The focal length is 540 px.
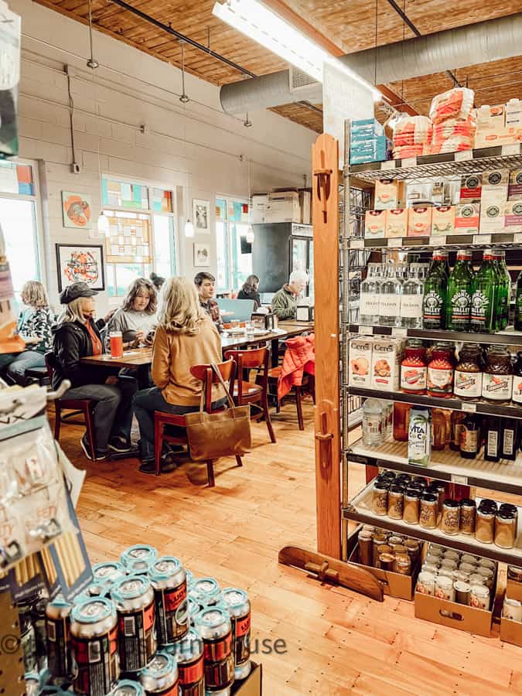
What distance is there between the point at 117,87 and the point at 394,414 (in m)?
5.68

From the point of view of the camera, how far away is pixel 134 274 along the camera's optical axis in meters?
7.45

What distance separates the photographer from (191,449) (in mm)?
3549

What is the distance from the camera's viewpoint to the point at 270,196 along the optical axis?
9273 millimetres

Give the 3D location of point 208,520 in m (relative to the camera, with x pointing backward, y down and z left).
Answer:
(-3.31, 1.06, 0.32)

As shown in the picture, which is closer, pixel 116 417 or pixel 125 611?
pixel 125 611

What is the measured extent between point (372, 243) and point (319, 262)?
27 cm

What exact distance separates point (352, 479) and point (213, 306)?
9.93 ft

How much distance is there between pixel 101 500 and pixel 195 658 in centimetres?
241

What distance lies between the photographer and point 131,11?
5.62 metres

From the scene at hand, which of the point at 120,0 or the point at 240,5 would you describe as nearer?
the point at 240,5

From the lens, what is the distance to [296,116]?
9.91 metres

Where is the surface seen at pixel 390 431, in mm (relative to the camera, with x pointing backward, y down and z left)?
(-2854, 439, -686)

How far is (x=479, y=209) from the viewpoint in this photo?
7.33 feet

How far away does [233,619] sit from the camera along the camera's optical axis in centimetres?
155

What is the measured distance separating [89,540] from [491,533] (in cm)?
212

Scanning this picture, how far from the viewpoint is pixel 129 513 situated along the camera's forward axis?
11.2 feet

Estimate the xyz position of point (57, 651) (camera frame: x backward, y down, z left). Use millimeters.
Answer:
(-1245, 699, 469)

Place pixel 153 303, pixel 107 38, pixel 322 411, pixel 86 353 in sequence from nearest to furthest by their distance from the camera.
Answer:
pixel 322 411 → pixel 86 353 → pixel 153 303 → pixel 107 38

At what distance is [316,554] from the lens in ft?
9.00

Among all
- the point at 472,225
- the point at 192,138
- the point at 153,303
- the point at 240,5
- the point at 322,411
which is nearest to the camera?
the point at 472,225

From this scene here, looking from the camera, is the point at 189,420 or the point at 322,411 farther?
the point at 189,420

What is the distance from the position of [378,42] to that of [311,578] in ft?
20.5
